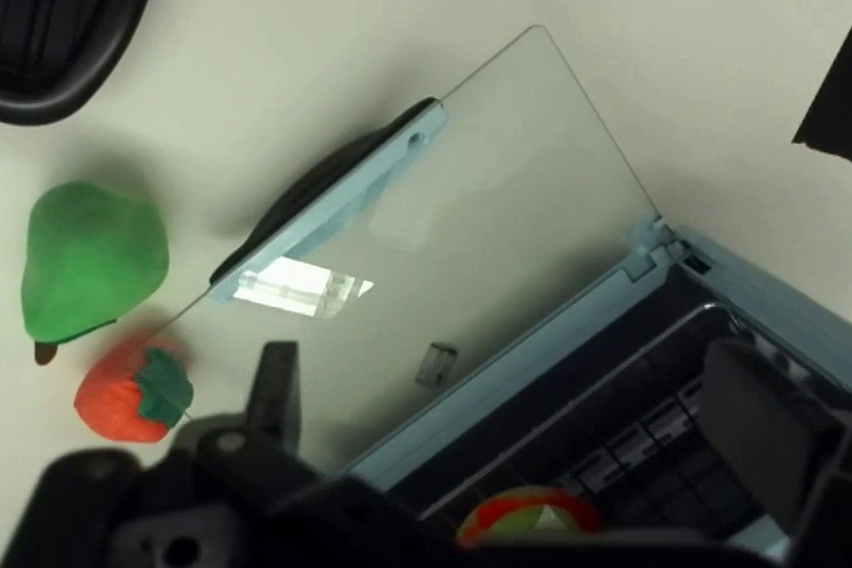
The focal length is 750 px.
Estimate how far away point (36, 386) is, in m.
0.409
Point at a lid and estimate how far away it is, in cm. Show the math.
Position in the image: (474, 221)
Edges: (219, 413), (601, 124)
Size in pixels = sqrt((601 - 219)^2 + (413 - 124)^2) = 479 px
True size: about 26.5 cm
Depth = focal length * true size / size in pixels = 750 * 26.5 / 479 = 41.5 cm
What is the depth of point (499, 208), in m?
0.408
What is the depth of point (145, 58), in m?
0.348
